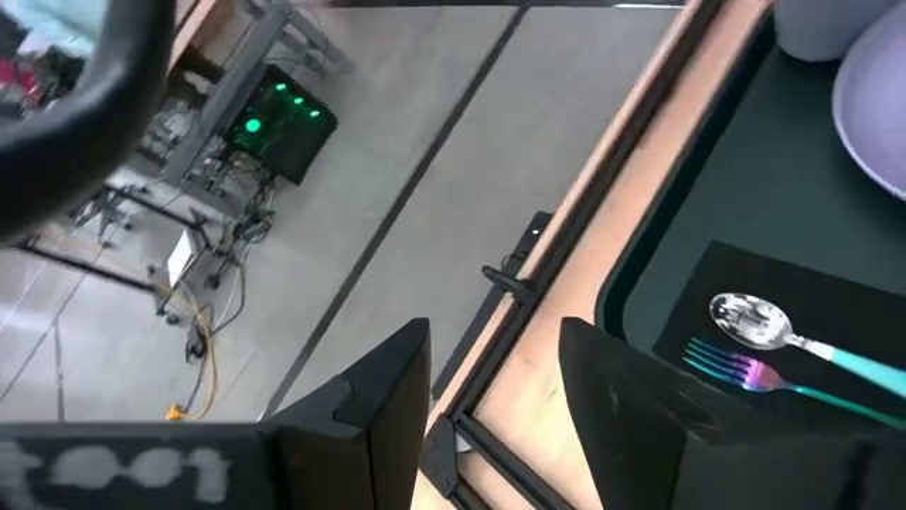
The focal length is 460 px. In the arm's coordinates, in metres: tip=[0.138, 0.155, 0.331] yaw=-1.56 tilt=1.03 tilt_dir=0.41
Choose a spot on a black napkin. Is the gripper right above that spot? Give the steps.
Black napkin: at (844, 313)
Spot straight below the gripper: (708, 482)
Gap right in the image ≈ 0.125 m
Gap up in the image ≈ 0.108 m
Image right, in the arm's axes = (cos(yaw), sin(yaw)) = (cos(-1.56), sin(-1.56)) = (0.011, -1.000)
Image up, in the arm's axes = (-sin(yaw), cos(yaw)) = (1.000, 0.011)
Move = gap right * image right + gap up * image up = 0.125 * (0.011, -1.000) + 0.108 * (1.000, 0.011) = (0.109, -0.124) m
Target = tip + move = (0.138, 0.155) + (0.109, -0.124) = (0.247, 0.031) m
Length of the move = sqrt(0.109^2 + (-0.124)^2) = 0.165 m
Lined up (within 0.02 m)? 0.165 >= 0.02, so no
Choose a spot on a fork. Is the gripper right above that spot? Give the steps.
Fork: at (731, 367)
Spot straight below the gripper: (708, 482)
Gap right in the image ≈ 0.040 m
Gap up in the image ≈ 0.083 m
Image right, in the arm's axes = (cos(yaw), sin(yaw)) = (cos(-1.56), sin(-1.56)) = (0.011, -1.000)
Image up, in the arm's axes = (-sin(yaw), cos(yaw)) = (1.000, 0.011)
Move = gap right * image right + gap up * image up = 0.040 * (0.011, -1.000) + 0.083 * (1.000, 0.011) = (0.083, -0.039) m
Target = tip + move = (0.138, 0.155) + (0.083, -0.039) = (0.221, 0.116) m
Length of the move = sqrt(0.083^2 + (-0.039)^2) = 0.092 m
Lined up (within 0.02 m)? 0.092 >= 0.02, so no
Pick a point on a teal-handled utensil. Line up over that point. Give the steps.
Teal-handled utensil: at (750, 318)
Spot straight below the gripper: (708, 482)
Gap right in the image ≈ 0.065 m
Gap up in the image ≈ 0.119 m
Image right, in the arm's axes = (cos(yaw), sin(yaw)) = (cos(-1.56), sin(-1.56)) = (0.011, -1.000)
Image up, in the arm's axes = (-sin(yaw), cos(yaw)) = (1.000, 0.011)
Move = gap right * image right + gap up * image up = 0.065 * (0.011, -1.000) + 0.119 * (1.000, 0.011) = (0.120, -0.064) m
Target = tip + move = (0.138, 0.155) + (0.120, -0.064) = (0.258, 0.091) m
Length of the move = sqrt(0.120^2 + (-0.064)^2) = 0.136 m
Lined up before moving (within 0.02 m)? 0.136 >= 0.02, so no
